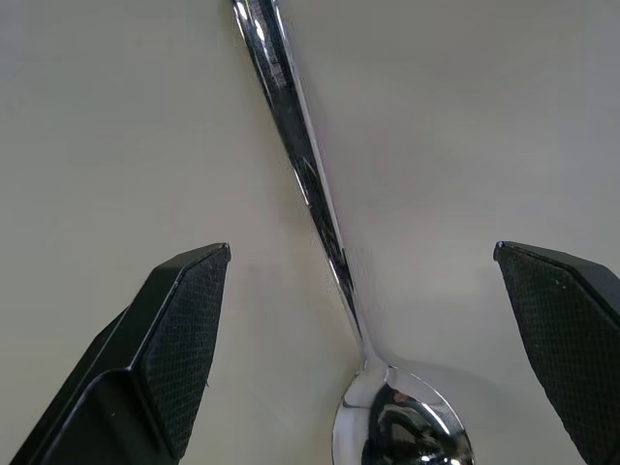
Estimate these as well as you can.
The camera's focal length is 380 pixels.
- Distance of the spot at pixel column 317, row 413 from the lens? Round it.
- 5 inches
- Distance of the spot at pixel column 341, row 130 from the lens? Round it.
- 4 inches
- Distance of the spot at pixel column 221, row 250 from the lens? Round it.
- 4 inches
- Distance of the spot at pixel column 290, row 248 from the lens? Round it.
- 5 inches
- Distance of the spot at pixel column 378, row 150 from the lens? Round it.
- 4 inches
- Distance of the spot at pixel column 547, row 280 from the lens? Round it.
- 3 inches
